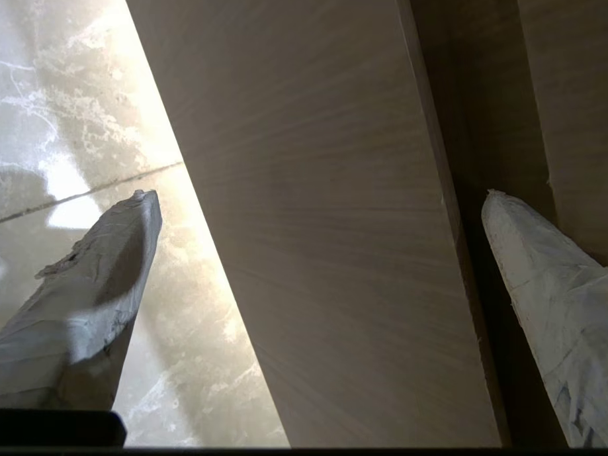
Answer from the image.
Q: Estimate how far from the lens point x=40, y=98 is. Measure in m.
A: The depth is 0.489 meters.
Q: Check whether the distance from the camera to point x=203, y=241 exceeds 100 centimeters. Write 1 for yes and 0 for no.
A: 0
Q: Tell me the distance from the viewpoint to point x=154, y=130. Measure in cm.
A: Roughly 56.2 centimeters from the viewpoint.
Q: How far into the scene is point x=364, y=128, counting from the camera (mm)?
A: That's 145 millimeters.
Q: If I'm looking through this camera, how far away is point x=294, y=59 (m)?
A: Point x=294, y=59 sits about 0.163 meters away.
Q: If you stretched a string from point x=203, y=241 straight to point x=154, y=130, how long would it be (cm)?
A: My estimate is 16.5 centimeters.
